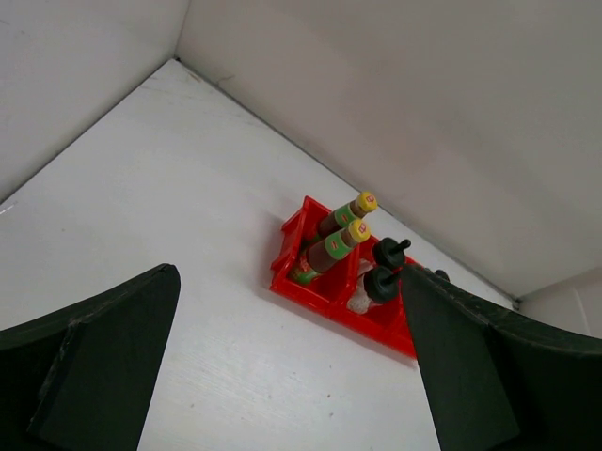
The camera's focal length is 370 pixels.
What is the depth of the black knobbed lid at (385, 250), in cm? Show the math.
Physical size ≈ 5.8 cm
Edge pixels: (374, 247), (404, 256)
Apparent size = √((404 - 374)² + (256 - 247)²) = 31 px
Depth = focal length · physical size / apparent size = 370 · 5.8 / 31 = 69.2 cm
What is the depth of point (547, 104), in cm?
68.7
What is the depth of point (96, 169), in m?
0.547
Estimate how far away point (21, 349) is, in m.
0.067
